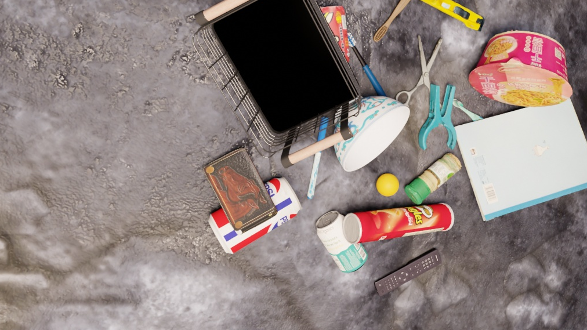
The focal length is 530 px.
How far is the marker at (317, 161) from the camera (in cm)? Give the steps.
Opposite edges: (325, 116), (309, 199)
True size parallel to the image plane ≈ 14.1 cm
Apparent size = √((325 − 309)² + (199 − 116)²) = 85 px
Depth = focal length × true size / apparent size = 530 × 14.1 / 85 = 87.9 cm
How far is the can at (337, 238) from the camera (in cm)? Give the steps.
Opposite edges: (323, 214), (358, 269)
True size parallel to the image plane ≈ 11.2 cm
Apparent size = √((358 − 323)² + (269 − 214)²) = 65 px
Depth = focal length × true size / apparent size = 530 × 11.2 / 65 = 91.3 cm
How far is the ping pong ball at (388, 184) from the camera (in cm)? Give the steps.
Opposite edges: (375, 184), (399, 184)
True size parallel to the image plane ≈ 4.3 cm
Apparent size = 399 − 375 = 24 px
Depth = focal length × true size / apparent size = 530 × 4.3 / 24 = 95.0 cm
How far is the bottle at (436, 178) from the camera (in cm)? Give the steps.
Opposite edges: (409, 198), (457, 157)
True size parallel to the image plane ≈ 11.6 cm
Apparent size = √((457 − 409)² + (198 − 157)²) = 63 px
Depth = focal length × true size / apparent size = 530 × 11.6 / 63 = 97.6 cm
